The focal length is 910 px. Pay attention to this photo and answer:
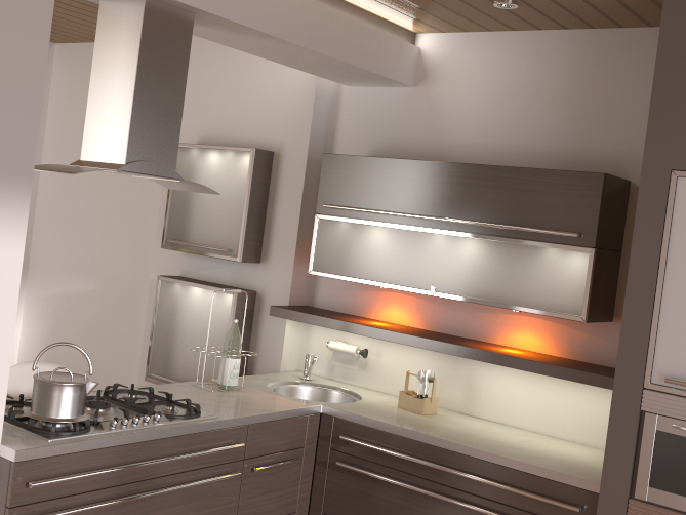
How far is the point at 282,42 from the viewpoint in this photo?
12.2 ft

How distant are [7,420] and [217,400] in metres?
1.01

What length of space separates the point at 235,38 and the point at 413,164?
0.99m

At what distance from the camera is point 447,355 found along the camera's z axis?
4.35 metres

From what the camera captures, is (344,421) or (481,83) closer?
(344,421)

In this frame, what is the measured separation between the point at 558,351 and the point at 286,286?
144cm

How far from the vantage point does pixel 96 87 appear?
10.7 feet

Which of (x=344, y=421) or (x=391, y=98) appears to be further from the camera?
(x=391, y=98)

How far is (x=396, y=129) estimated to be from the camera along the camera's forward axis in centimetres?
456

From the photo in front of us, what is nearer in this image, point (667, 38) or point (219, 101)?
point (667, 38)

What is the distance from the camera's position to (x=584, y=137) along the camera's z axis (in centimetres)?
401

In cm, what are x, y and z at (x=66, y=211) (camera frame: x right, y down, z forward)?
(-186, -31, 604)

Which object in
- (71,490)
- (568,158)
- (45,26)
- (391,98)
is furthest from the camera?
(391,98)

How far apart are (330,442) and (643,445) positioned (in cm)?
137

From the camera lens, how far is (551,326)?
407cm

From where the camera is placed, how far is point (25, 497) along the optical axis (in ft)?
9.26

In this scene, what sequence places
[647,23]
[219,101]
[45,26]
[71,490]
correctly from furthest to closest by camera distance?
[219,101] > [647,23] > [71,490] > [45,26]

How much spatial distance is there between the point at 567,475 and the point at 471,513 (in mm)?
440

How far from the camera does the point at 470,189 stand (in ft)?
13.0

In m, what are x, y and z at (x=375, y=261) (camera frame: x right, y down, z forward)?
(0.15, 0.02, 4.24)

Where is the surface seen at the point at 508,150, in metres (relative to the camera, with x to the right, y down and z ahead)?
(0.76, -0.49, 4.21)

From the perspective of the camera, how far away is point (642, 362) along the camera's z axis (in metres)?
3.24

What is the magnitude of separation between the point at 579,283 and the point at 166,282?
234 cm
